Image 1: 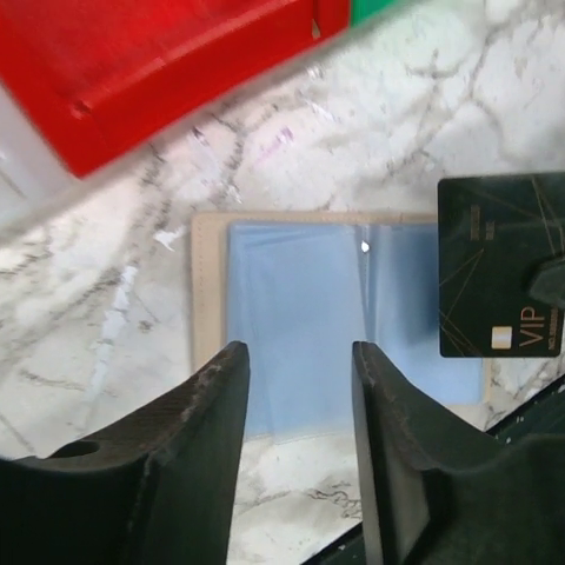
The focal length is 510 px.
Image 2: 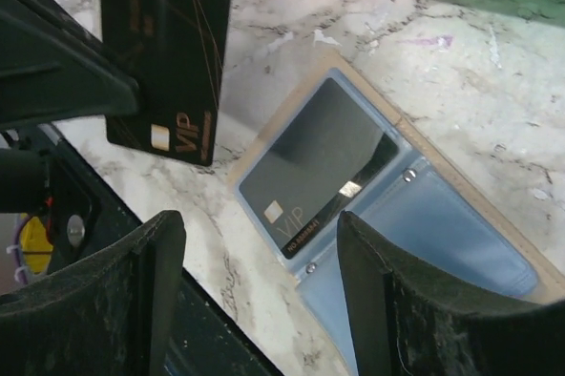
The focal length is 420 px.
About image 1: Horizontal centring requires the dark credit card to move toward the left.
